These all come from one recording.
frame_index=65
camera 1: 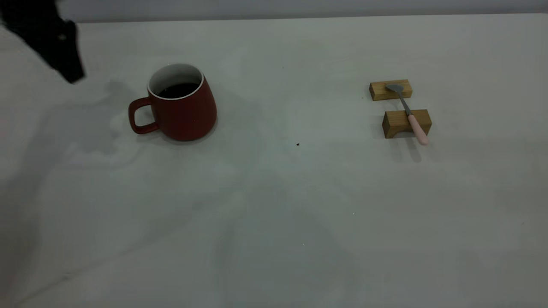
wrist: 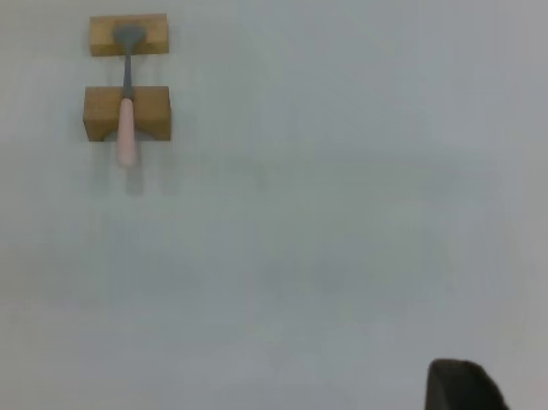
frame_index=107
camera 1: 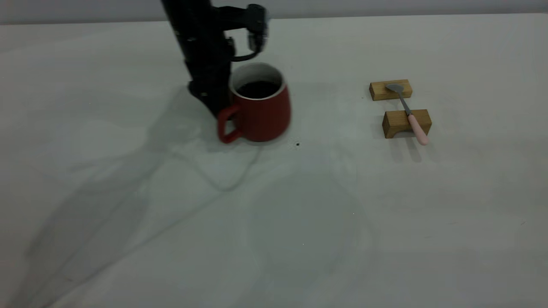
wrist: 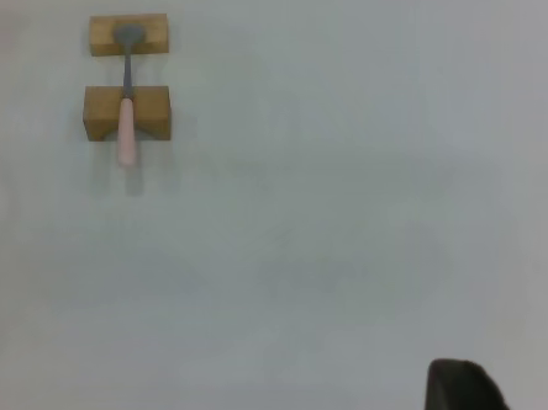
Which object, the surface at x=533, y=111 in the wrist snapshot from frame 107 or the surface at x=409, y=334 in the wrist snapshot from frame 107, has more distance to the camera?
surface at x=533, y=111 in the wrist snapshot from frame 107

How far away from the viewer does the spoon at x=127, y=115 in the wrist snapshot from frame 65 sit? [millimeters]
524

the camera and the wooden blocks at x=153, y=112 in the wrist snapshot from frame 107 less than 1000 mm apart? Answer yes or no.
Yes

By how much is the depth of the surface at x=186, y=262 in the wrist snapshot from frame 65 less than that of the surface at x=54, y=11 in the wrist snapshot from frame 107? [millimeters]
94

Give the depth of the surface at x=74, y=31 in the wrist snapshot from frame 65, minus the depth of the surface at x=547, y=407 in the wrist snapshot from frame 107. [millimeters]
113

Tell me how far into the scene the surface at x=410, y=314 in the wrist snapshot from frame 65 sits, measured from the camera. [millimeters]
499

